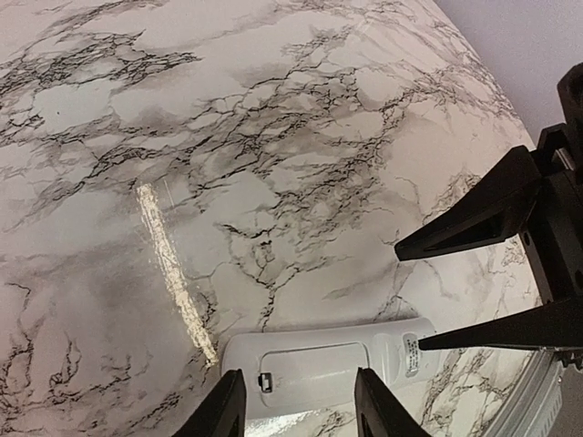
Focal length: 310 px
<question>Relative to the thin white strip, is steering to the right a move away from or toward it? Format: JSON</question>
<answer>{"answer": "away from"}</answer>
<question>If the gripper visits the thin white strip and then comes home, is the homeward part of the trip rightward as seen from the wrist camera? Format: JSON</question>
<answer>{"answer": "yes"}</answer>
